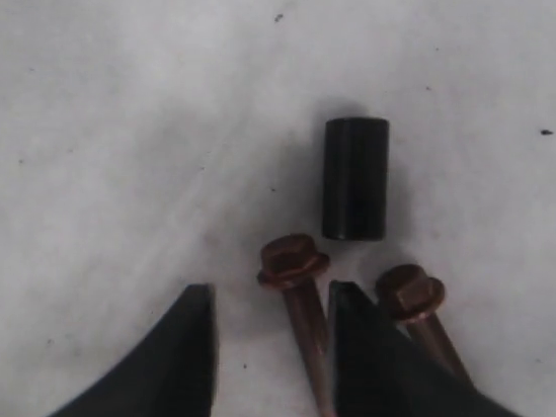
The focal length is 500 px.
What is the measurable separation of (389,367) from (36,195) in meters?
0.105

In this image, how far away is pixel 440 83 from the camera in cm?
16.0

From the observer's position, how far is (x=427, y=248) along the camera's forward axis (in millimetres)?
162

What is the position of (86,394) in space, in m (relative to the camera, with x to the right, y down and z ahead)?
(-0.028, 0.027, 0.074)

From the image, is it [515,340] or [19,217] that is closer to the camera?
[19,217]

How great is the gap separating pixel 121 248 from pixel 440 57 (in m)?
0.115

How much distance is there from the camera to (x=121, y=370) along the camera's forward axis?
8.1cm

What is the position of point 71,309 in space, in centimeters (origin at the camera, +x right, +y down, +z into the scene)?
(-5.7, 2.8, 14.1)

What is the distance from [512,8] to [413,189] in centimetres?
6.9

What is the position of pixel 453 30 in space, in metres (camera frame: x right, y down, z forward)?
(0.056, -0.057, 0.160)

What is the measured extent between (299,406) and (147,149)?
0.090m

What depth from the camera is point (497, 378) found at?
0.170 meters

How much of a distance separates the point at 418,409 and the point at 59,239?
107 mm

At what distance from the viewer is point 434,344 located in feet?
0.502

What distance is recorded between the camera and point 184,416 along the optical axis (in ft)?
0.276

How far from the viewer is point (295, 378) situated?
0.510ft

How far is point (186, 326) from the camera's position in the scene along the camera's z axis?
94 mm

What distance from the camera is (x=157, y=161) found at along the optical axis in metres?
0.143
